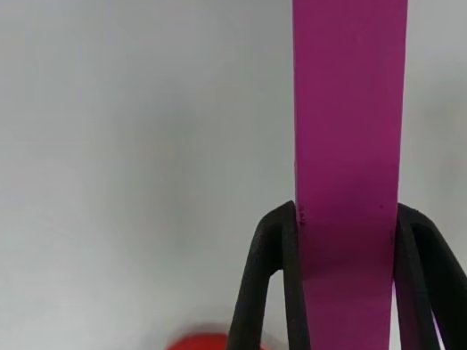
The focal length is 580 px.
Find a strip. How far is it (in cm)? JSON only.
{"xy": [351, 109], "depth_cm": 11.3}
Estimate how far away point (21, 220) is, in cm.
20.0
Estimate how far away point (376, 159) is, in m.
0.117
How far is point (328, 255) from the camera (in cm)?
12.7
